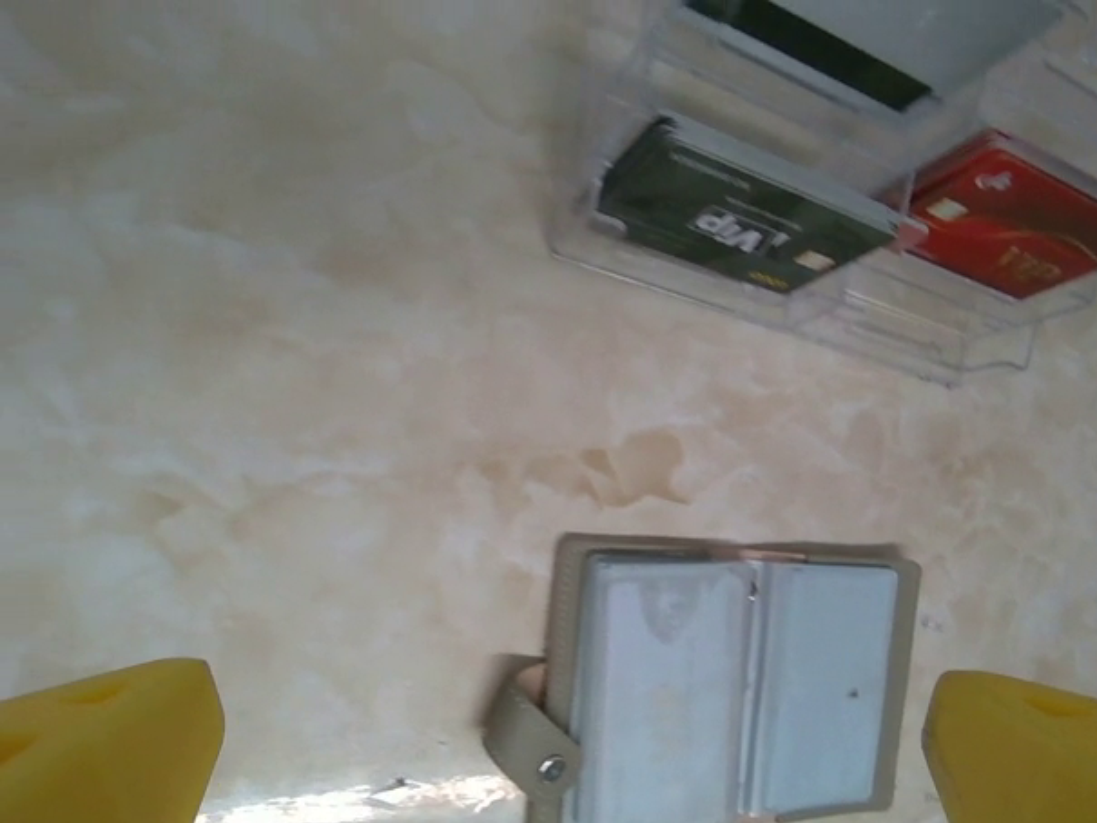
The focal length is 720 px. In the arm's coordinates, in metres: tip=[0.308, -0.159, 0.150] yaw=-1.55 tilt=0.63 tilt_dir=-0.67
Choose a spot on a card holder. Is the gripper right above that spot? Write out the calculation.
Card holder: at (728, 687)
Where the gripper would land: (384, 559)
Gap right in the image ≈ 0.120 m
Gap up in the image ≈ -0.052 m
Image right, in the arm's axes = (cos(yaw), sin(yaw)) = (cos(-1.55), sin(-1.55)) = (0.021, -1.000)
Image up, in the arm's axes = (-sin(yaw), cos(yaw)) = (1.000, 0.021)
Move = gap right × image right + gap up × image up = 0.120 × (0.021, -1.000) + (-0.052) × (1.000, 0.021) = (-0.049, -0.121) m
Goal = tip + move = (0.308, -0.159) + (-0.049, -0.121) = (0.259, -0.280) m
Distance to move = √((-0.049)² + (-0.121)²) = 0.131 m
Lined up (within 0.02 m)? 0.131 ≥ 0.02, so no
